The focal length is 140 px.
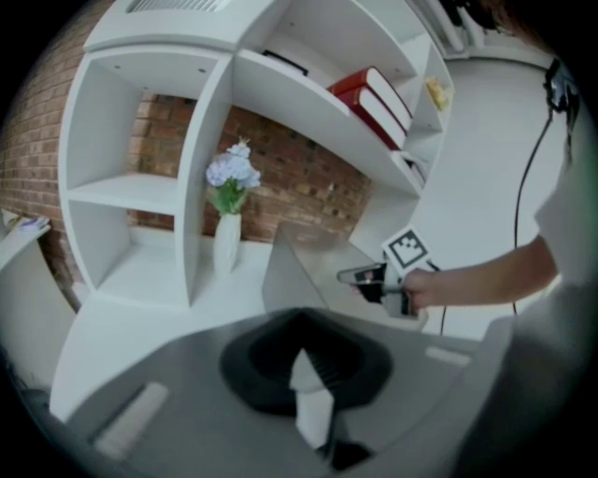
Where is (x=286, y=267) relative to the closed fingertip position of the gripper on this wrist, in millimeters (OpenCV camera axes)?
(-34, -2, 151)

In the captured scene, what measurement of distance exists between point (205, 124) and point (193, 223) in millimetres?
205

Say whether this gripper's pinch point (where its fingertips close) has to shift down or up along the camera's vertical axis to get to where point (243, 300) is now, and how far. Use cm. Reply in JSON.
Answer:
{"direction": "down", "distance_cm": 12.0}

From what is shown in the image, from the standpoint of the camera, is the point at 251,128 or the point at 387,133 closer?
the point at 387,133

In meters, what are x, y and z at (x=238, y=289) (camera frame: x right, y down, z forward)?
(-0.190, 0.153, 0.400)

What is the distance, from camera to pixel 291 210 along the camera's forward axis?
0.604m

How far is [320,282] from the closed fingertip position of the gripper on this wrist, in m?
0.445

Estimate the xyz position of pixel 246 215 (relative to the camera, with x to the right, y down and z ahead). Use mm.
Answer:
(-215, -101, 532)

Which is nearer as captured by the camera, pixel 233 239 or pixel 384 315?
pixel 384 315

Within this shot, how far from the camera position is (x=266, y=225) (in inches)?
23.33

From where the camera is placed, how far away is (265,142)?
425 millimetres

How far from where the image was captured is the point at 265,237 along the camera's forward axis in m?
0.621

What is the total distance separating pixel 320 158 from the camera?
20.91 inches

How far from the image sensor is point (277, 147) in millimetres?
451

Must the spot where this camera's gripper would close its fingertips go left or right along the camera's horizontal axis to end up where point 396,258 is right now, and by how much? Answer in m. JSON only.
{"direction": "right", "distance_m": 0.150}

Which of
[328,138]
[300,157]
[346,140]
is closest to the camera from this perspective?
[346,140]

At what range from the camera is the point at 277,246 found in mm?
315

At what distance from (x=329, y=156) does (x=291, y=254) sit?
507 millimetres

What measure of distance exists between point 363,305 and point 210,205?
1.987 ft

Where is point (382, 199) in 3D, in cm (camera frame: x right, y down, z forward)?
(40.0, -20.1, 61.3)

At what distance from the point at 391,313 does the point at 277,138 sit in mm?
597

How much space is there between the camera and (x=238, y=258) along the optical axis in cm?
51.7

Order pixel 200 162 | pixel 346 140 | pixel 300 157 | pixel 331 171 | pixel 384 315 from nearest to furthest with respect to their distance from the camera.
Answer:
pixel 200 162, pixel 384 315, pixel 346 140, pixel 300 157, pixel 331 171

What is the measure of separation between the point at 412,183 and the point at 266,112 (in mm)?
503

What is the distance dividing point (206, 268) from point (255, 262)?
186mm

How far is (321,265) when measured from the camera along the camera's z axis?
20.62 inches

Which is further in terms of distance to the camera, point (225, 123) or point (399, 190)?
point (399, 190)
